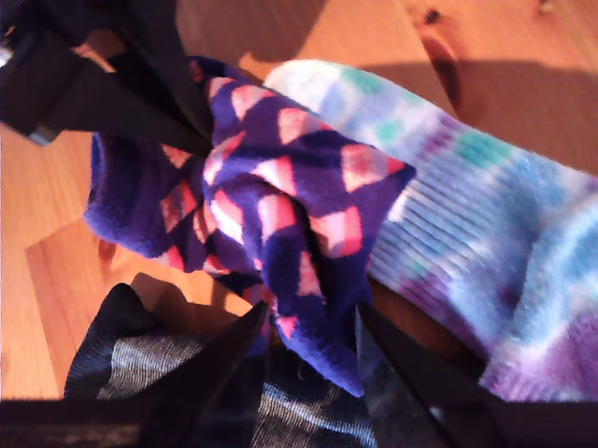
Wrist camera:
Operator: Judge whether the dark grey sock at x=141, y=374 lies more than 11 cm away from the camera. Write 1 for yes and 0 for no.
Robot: 1
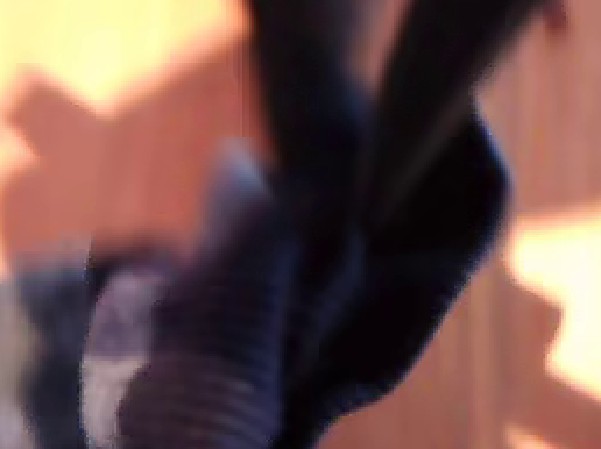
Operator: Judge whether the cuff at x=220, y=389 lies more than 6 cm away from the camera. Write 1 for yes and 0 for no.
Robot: 1
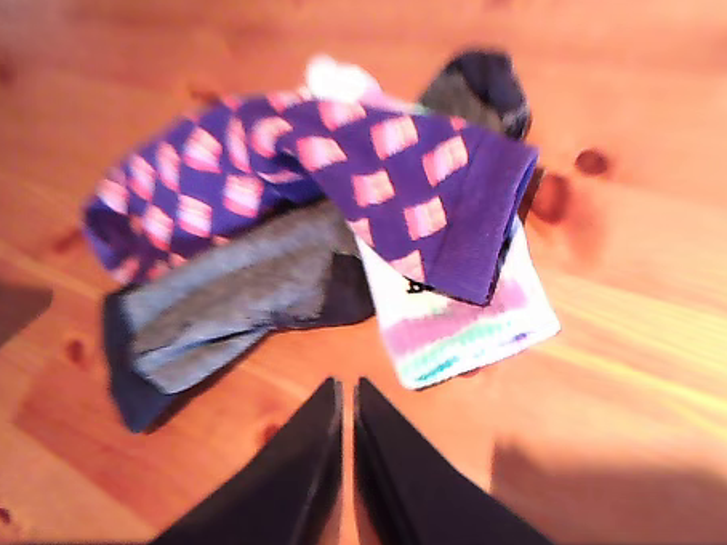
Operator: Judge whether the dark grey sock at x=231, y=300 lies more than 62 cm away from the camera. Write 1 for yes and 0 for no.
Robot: 0
